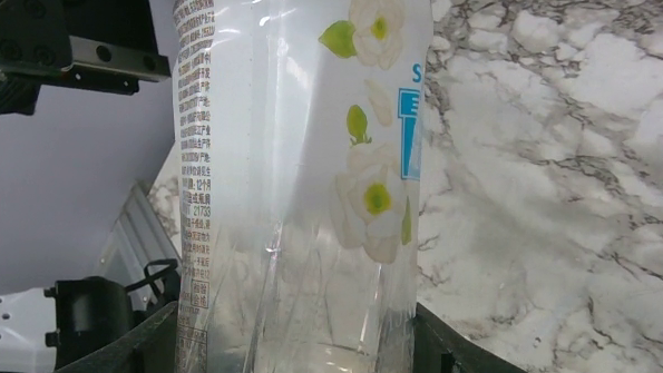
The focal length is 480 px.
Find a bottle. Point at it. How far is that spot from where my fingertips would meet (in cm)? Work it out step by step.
Where the fingertips would meet: pixel (294, 310), depth ≈ 14.9 cm
Bottle: pixel (298, 75), depth ≈ 9.2 cm
Forward = object depth - fingertip depth = 9.2 - 14.9 = -5.7 cm
Right of the fingertips ≈ 0.3 cm
Down from the fingertips ≈ -5.2 cm
Distance = √(forward² + right² + down²) = √((-5.7)² + 0.3² + (-5.2)²) = 7.7 cm
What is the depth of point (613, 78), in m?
0.283
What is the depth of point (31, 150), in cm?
61.1
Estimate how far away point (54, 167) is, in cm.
63.9
